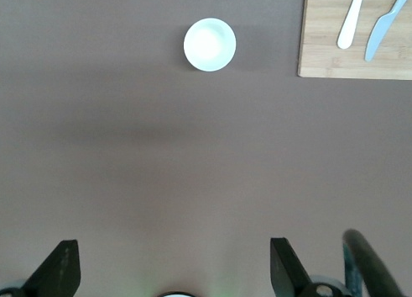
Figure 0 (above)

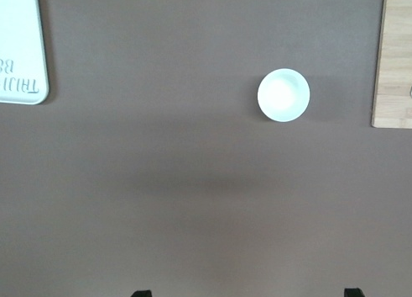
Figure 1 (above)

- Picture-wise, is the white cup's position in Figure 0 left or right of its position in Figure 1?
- Left
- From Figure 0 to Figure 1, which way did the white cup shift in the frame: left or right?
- Right
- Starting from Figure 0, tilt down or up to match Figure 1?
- Up
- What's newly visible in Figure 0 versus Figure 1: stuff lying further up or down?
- Down
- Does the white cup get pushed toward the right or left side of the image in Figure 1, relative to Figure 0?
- Right
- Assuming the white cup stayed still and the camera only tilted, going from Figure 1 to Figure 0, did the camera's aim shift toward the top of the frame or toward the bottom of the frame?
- Toward the bottom of the frame
